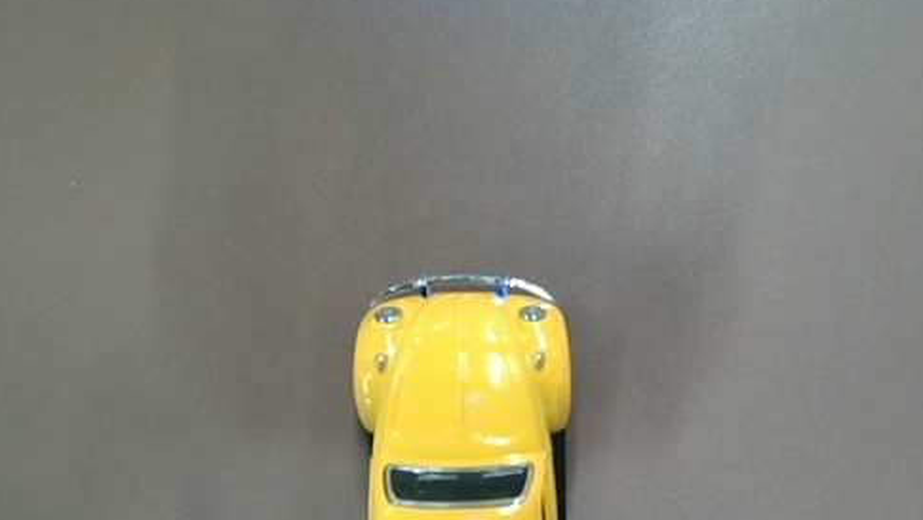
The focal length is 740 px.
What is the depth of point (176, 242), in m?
0.167
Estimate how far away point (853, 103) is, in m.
0.160
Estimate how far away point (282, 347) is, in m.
0.169
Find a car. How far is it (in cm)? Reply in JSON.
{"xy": [461, 355], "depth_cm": 14.5}
